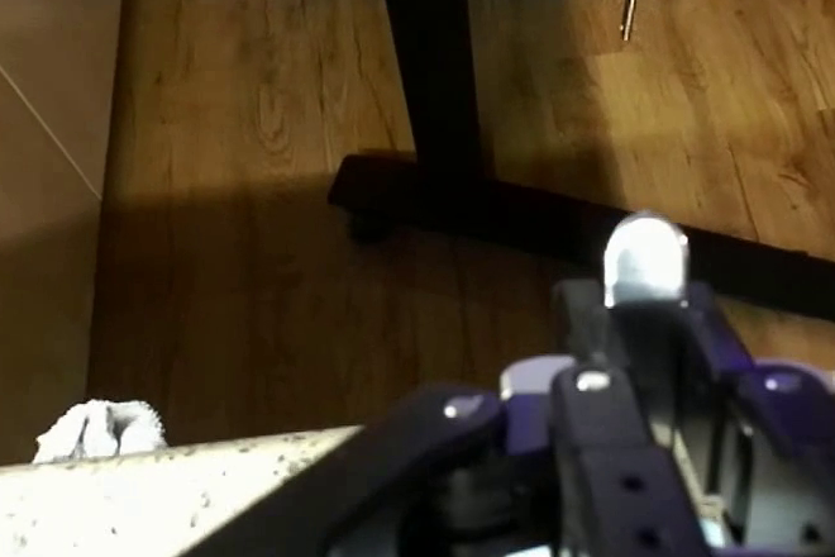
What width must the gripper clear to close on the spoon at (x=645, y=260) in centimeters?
Approximately 1.5 cm.
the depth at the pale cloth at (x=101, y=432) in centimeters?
Approximately 34.6 cm.
